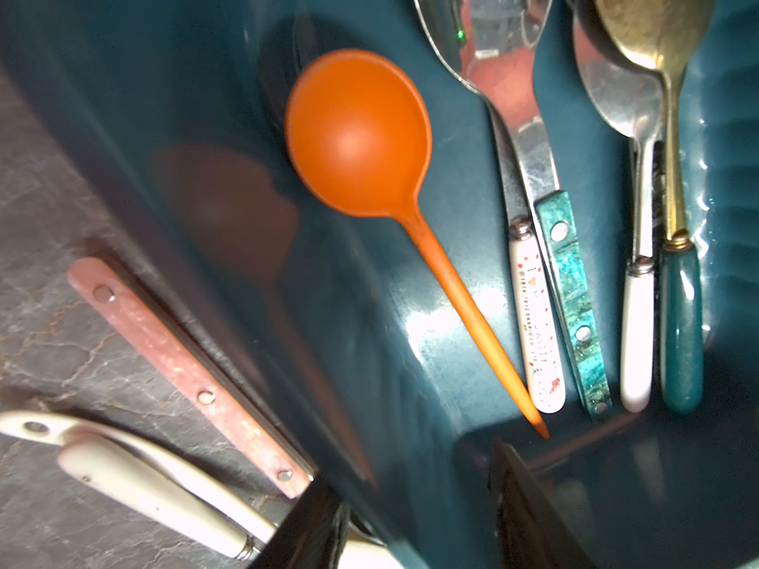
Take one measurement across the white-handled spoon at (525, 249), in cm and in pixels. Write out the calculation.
Actual span ~ 11.0 cm
Edge pixels: (510, 141), (549, 413)
Span in pixels = sqrt((549 - 510)**2 + (413 - 141)**2) = 275 px
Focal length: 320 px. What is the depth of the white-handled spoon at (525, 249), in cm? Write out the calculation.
Distance = focal length * actual span / span in pixels = 320 * 11.0 / 275 = 12.8 cm
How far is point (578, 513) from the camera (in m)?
0.143
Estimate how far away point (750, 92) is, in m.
0.104
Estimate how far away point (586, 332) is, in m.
0.134
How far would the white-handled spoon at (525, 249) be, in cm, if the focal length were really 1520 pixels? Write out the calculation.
Distance = focal length * actual span / span in pixels = 1520 * 11.0 / 275 = 60.8 cm
